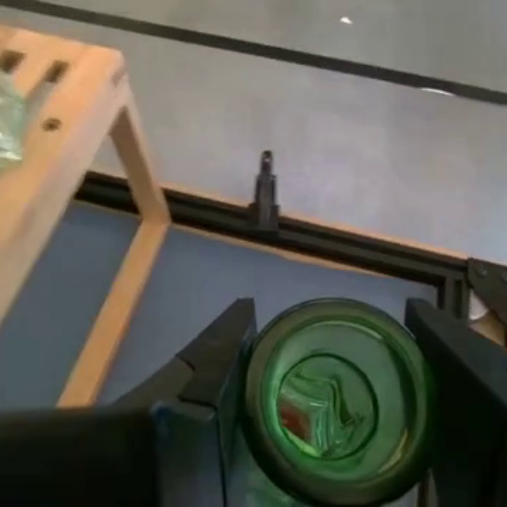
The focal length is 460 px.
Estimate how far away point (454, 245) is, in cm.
139.5
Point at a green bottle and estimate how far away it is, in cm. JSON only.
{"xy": [338, 387], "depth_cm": 8.6}
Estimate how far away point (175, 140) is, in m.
1.520
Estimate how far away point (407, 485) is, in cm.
7.7
